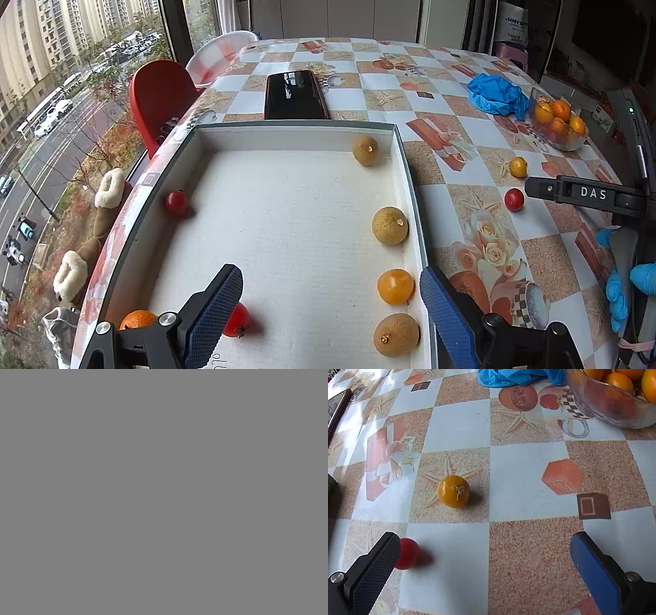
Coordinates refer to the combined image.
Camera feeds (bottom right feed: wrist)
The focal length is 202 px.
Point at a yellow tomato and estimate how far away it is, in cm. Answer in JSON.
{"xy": [453, 490], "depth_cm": 13.2}
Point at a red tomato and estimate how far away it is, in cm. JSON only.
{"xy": [407, 553], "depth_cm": 11.8}
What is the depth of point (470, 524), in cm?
13.8
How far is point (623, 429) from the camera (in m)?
0.158
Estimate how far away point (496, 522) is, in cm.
13.6
